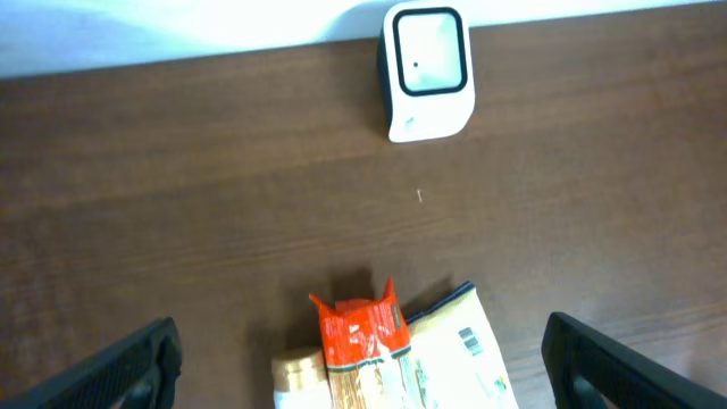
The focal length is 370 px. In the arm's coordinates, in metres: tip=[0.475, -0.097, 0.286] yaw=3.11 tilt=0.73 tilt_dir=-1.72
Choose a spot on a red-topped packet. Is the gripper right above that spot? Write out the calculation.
Red-topped packet: at (365, 333)
Spot straight below the gripper: (331, 314)
Offset right in the image ~ 0.031 m
Offset up in the image ~ -0.016 m
Image right, in the arm's axes = (cos(yaw), sin(yaw)) = (cos(3.11), sin(3.11)) = (-1.000, 0.032)
Image up, in the arm's axes = (-sin(yaw), cos(yaw)) = (-0.032, -1.000)
Move = offset right * image right + offset up * image up = 0.031 * (-1.000, 0.032) + (-0.016) * (-0.032, -1.000) = (-0.030, 0.017) m
New position = tip + move = (0.475, -0.097) + (-0.030, 0.017) = (0.445, -0.080) m
Distance to move = sqrt((-0.030)**2 + 0.017**2) = 0.034 m
Lined up (within 0.02 m)? 0.034 >= 0.02, so no
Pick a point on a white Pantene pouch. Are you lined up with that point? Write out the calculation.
White Pantene pouch: at (458, 364)
Spot straight below the gripper: (331, 314)
Offset right in the image ~ 0.119 m
Offset up in the image ~ -0.044 m
Image right, in the arm's axes = (cos(yaw), sin(yaw)) = (cos(3.11), sin(3.11)) = (-1.000, 0.032)
Image up, in the arm's axes = (-sin(yaw), cos(yaw)) = (-0.032, -1.000)
Move = offset right * image right + offset up * image up = 0.119 * (-1.000, 0.032) + (-0.044) * (-0.032, -1.000) = (-0.118, 0.048) m
New position = tip + move = (0.475, -0.097) + (-0.118, 0.048) = (0.357, -0.049) m
Distance to move = sqrt((-0.118)**2 + 0.048**2) = 0.127 m
Lined up (within 0.02 m)? 0.127 >= 0.02, so no
